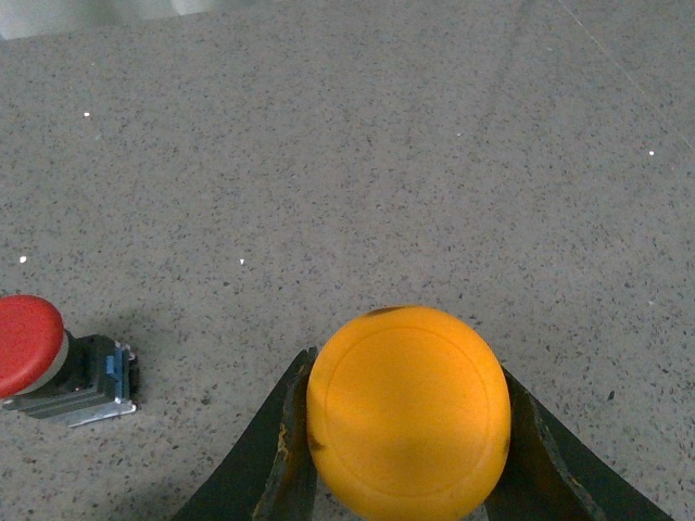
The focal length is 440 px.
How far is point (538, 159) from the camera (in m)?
0.30
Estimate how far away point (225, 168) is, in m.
0.29
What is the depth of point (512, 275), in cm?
24.9
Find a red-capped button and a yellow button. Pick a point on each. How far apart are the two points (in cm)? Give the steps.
Red-capped button: at (33, 330), depth ~ 15.0 cm
Yellow button: at (408, 413), depth ~ 7.5 cm
Difference in the image plane ~ 12.0 cm
Depth difference = 15.0 - 7.5 = 7.5 cm
Straight-line distance = sqrt(difference in the image plane**2 + depth difference**2) = sqrt(12.0**2 + 7.5**2) = 14.2 cm
